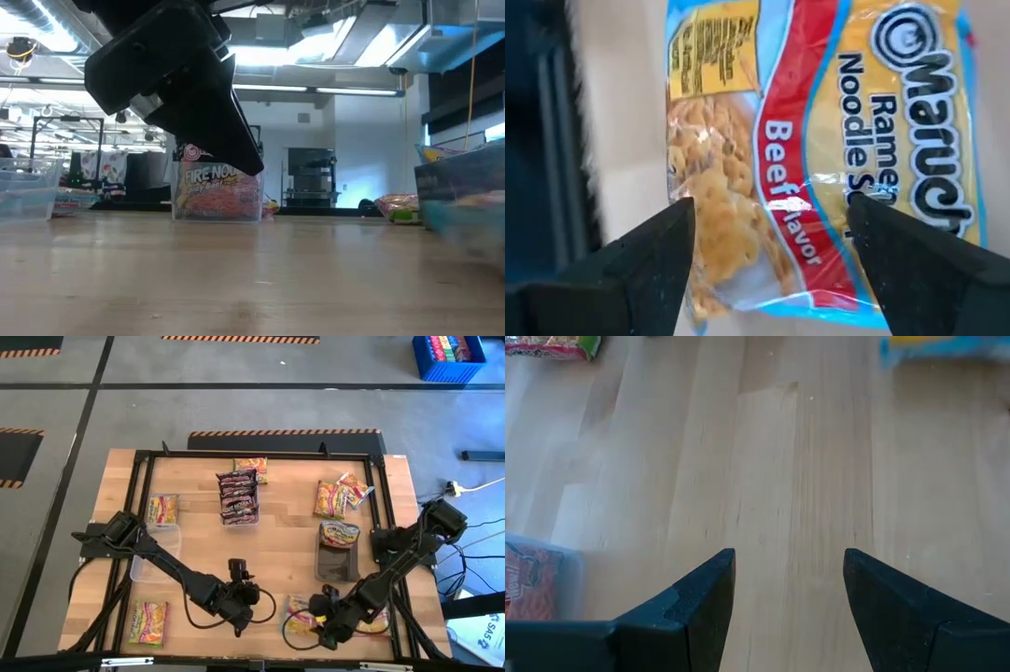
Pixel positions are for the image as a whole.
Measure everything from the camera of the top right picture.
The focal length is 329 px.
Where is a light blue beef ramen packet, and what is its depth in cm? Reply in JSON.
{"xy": [829, 135], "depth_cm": 10.1}
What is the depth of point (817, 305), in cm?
10.3
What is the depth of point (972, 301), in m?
0.061
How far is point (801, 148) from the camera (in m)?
0.103
